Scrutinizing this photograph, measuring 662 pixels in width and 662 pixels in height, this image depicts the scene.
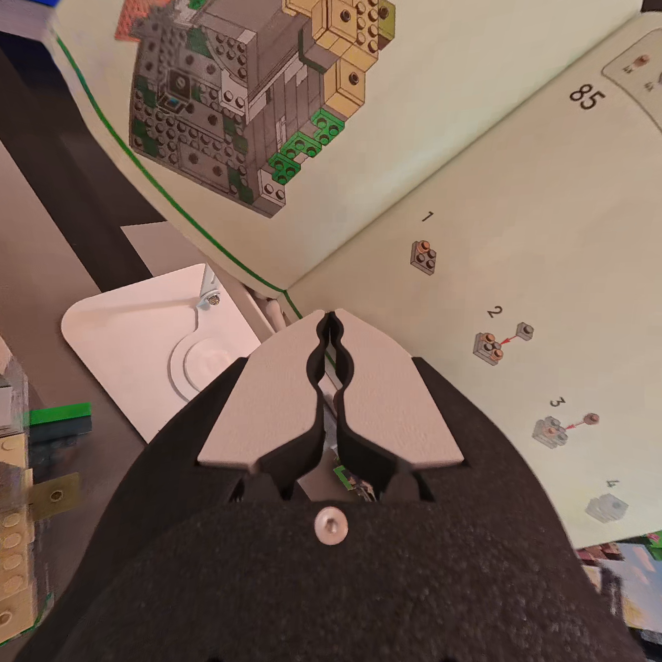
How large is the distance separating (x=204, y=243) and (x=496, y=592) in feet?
0.522

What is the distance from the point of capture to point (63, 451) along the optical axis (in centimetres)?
20.1

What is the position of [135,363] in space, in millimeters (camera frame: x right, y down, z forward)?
(-175, 30, 250)

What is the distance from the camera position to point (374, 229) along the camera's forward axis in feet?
0.428

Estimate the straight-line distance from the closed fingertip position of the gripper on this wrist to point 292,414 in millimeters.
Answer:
77

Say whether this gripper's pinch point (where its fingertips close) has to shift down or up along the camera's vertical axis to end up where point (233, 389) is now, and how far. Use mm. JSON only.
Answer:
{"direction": "down", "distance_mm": 26}

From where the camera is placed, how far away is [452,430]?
0.233ft

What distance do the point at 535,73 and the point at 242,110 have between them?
116mm

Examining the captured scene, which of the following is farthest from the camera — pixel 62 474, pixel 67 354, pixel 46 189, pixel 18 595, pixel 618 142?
pixel 46 189

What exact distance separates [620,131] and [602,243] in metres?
0.037

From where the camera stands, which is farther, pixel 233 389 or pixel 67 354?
pixel 67 354

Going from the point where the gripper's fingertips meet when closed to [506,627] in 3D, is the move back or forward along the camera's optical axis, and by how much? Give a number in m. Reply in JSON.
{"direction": "back", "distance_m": 0.105}

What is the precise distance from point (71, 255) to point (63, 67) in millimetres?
185

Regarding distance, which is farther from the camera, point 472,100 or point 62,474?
point 62,474

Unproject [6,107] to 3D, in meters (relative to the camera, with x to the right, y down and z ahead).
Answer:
(-0.322, -0.221, 0.275)

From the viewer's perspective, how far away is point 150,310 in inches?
10.83

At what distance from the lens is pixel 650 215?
0.094 m

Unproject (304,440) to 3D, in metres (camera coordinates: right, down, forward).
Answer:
(-0.007, 0.027, 0.069)

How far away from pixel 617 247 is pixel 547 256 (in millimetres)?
20

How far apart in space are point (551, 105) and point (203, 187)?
0.484 ft

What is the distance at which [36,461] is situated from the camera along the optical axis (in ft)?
0.615

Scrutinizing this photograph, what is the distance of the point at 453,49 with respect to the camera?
0.333 ft

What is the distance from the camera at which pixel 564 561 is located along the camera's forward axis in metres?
0.049

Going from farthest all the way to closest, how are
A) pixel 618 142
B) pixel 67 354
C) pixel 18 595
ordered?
pixel 67 354 > pixel 18 595 > pixel 618 142

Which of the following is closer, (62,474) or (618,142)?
(618,142)

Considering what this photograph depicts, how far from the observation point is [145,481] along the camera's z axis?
60mm

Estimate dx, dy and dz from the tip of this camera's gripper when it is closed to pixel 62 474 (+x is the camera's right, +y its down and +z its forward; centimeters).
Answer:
(-19.3, 11.2, 5.5)
